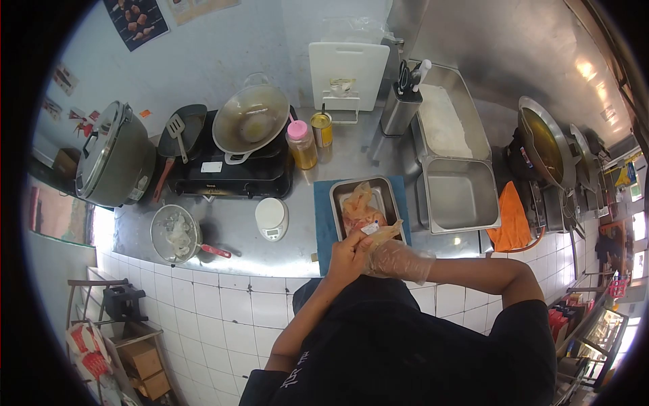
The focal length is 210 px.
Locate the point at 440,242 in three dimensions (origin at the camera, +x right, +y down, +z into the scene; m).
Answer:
(0.363, 0.155, 0.715)

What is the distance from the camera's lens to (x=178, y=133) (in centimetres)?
60.4

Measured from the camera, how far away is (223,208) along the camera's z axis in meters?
0.72

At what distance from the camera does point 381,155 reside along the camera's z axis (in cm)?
108.1

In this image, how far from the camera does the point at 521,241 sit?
733mm

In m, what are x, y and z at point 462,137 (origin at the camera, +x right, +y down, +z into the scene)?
(0.551, -0.298, 0.822)

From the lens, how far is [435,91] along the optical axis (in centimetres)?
87.7

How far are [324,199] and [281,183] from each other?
164 mm

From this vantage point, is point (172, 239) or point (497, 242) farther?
point (497, 242)

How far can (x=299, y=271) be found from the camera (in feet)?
2.21

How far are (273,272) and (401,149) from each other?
2.576ft

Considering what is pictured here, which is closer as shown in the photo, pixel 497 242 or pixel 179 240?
pixel 179 240

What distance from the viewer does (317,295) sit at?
403 mm

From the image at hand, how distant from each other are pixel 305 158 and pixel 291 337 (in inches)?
21.84

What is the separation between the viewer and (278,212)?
68.9 centimetres

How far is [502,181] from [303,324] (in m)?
1.16

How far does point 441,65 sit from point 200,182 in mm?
1248

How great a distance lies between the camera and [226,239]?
0.73 meters

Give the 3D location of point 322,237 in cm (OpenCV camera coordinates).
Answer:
(-7.5, 12.2, 70.3)

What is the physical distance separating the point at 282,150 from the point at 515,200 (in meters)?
1.05
